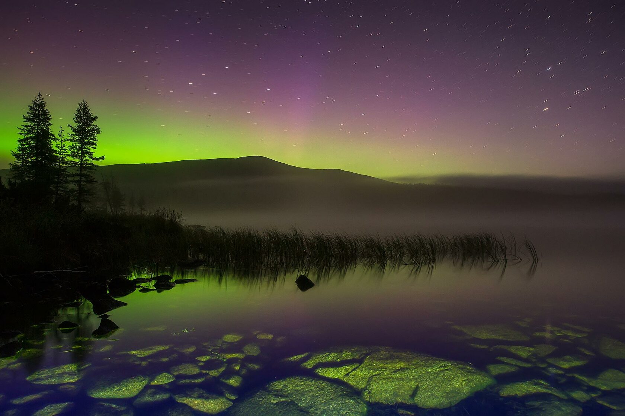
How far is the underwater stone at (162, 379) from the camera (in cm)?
568.4
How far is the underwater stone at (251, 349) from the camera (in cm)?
710.5
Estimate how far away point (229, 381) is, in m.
5.711
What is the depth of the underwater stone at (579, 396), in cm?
543.8
